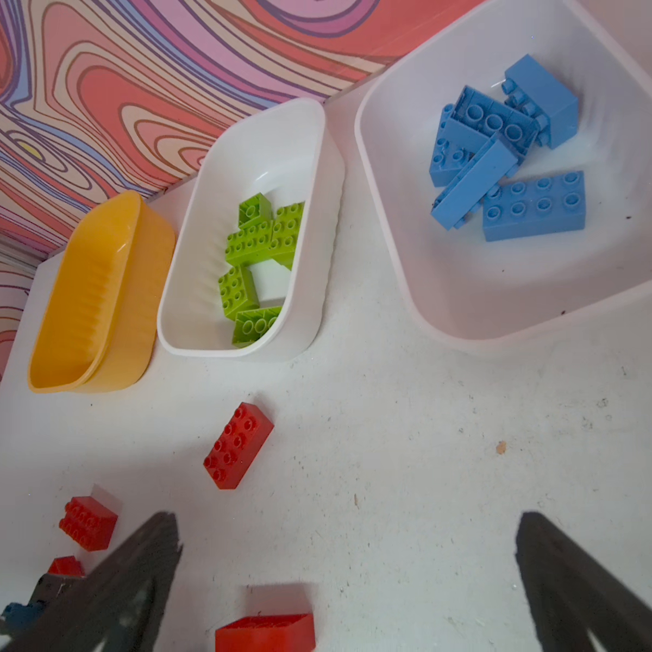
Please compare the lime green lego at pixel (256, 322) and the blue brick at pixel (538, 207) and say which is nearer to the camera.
the blue brick
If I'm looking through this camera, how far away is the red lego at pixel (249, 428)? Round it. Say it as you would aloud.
thirty-two centimetres
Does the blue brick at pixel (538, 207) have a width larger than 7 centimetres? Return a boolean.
false
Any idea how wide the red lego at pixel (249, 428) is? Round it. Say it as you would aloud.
four centimetres
